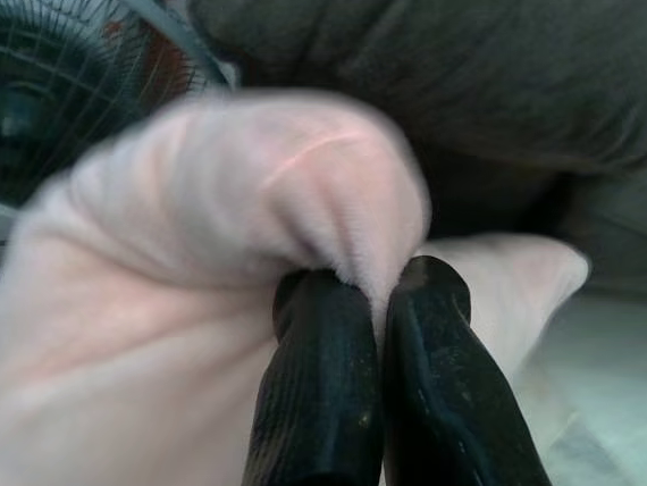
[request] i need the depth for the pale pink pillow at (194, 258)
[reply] 10.6 centimeters
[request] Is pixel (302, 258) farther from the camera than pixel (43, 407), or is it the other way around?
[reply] Pixel (43, 407)
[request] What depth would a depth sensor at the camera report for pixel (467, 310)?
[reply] 7.5 centimeters
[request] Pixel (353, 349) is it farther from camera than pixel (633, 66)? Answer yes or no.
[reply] No
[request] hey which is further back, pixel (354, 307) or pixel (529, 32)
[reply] Pixel (529, 32)
